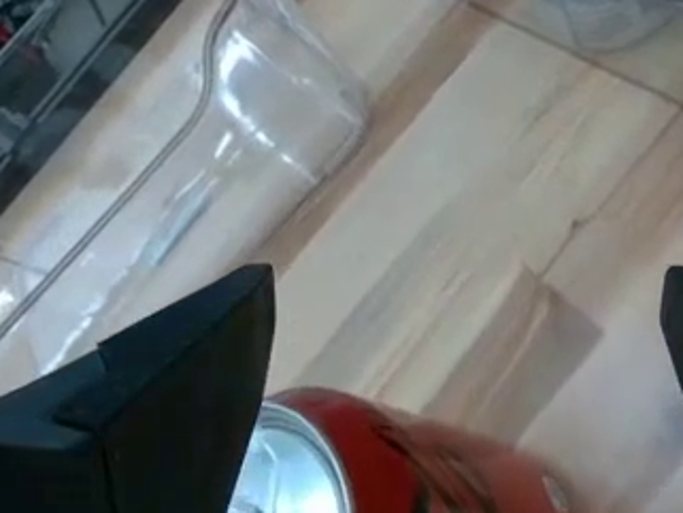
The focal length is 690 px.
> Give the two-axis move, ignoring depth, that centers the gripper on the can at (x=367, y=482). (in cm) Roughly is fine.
2 to the left, 5 down
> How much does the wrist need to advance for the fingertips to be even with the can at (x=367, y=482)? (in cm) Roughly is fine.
1
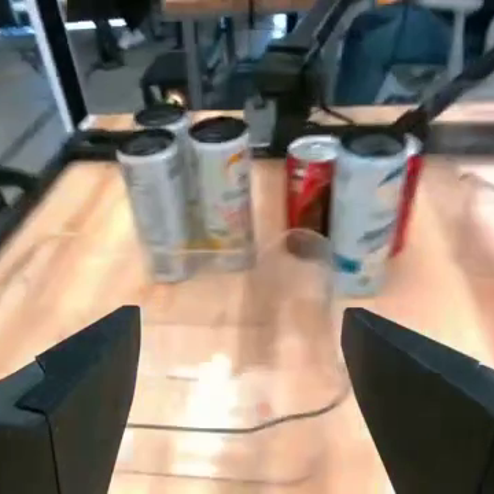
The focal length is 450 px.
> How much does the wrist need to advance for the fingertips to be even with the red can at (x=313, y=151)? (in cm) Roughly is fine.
34
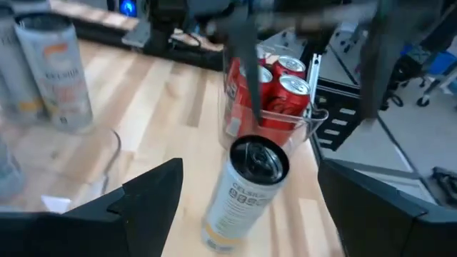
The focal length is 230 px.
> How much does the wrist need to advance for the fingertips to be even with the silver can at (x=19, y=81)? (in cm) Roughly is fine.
20
